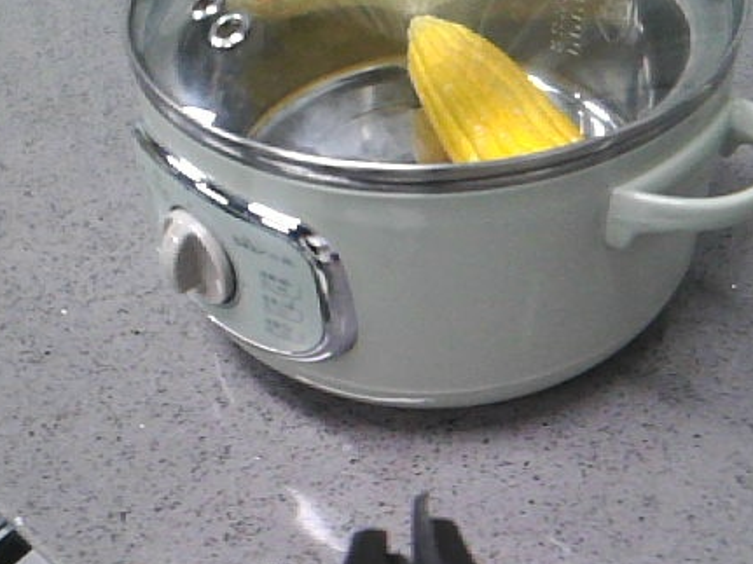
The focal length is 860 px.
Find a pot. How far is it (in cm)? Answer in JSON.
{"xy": [386, 276], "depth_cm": 29.3}
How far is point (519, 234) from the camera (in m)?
0.284
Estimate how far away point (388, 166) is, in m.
0.265
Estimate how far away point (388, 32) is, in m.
0.443
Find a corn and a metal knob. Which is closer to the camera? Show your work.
Corn: at (484, 107), depth: about 36.6 cm
Metal knob: at (196, 264), depth: about 32.4 cm
Comparison: 32.4 < 36.6
Closer to the camera: metal knob
